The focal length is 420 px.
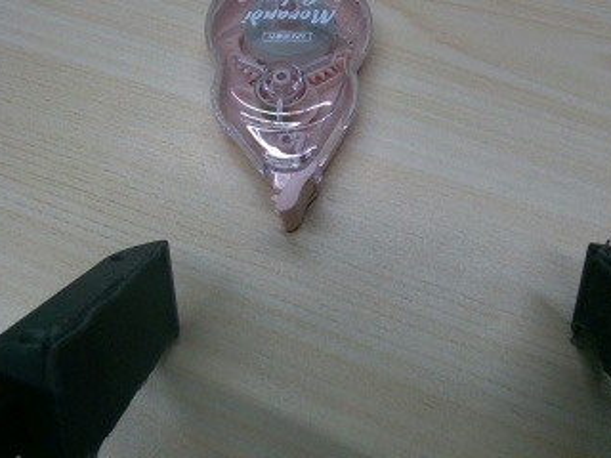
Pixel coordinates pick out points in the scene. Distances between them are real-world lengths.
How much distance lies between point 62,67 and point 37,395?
4.93 inches

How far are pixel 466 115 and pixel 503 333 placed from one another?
0.219ft

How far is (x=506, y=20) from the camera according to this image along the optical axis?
0.465ft

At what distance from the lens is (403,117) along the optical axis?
0.412 feet

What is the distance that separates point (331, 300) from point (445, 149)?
0.057 metres

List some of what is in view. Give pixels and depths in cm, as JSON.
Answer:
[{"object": "dispenser", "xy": [285, 96], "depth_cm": 11.9}]

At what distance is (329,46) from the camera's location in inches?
4.91

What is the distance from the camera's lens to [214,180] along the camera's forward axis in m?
0.121

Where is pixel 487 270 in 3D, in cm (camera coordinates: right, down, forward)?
(4.7, 1.1, 10.3)

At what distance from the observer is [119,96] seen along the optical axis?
13.7cm

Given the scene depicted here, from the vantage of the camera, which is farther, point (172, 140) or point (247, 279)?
point (172, 140)

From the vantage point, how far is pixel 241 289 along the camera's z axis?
4.17 inches

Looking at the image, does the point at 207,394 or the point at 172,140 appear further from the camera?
the point at 172,140

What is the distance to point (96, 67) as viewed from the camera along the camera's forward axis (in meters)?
0.143

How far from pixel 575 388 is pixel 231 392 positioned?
7.8 cm

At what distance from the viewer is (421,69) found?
0.134 metres

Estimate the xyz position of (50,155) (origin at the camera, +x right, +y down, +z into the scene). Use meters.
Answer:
(-0.075, -0.022, 0.128)

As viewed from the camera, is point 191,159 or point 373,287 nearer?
point 373,287
